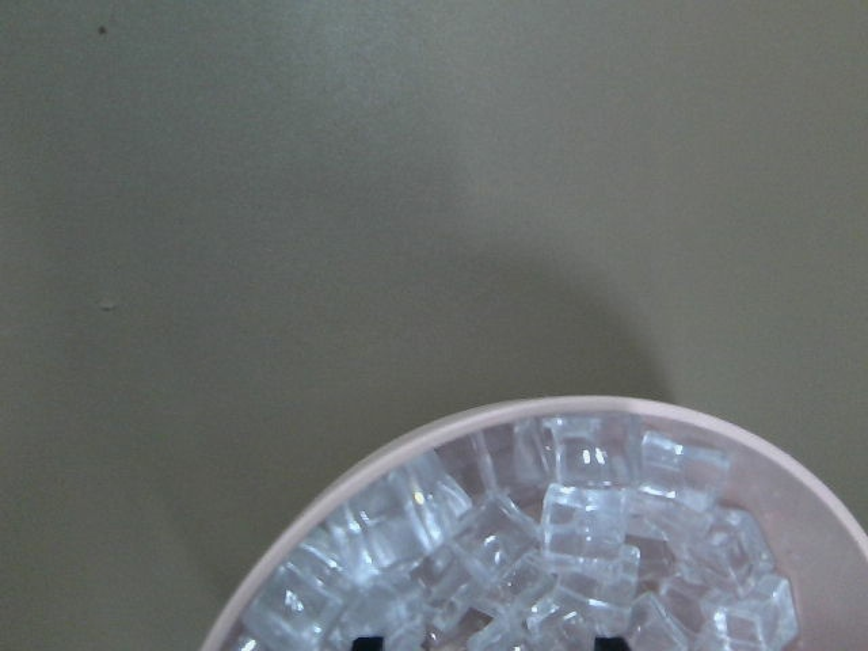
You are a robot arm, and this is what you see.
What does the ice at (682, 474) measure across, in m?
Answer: 0.017 m
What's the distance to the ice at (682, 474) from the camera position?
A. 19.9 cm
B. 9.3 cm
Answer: A.
